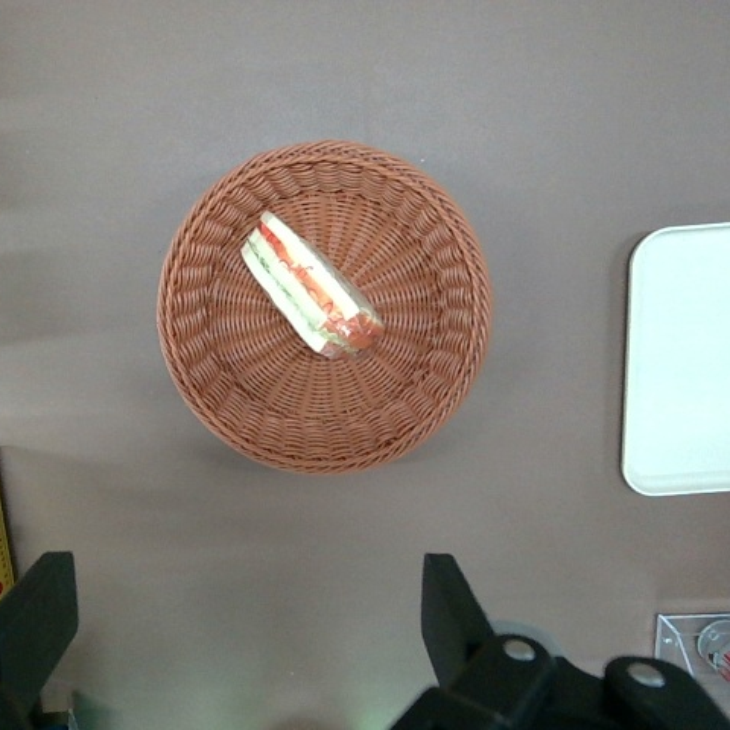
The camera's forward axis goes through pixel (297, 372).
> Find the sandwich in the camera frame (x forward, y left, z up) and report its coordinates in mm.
462, -10, 67
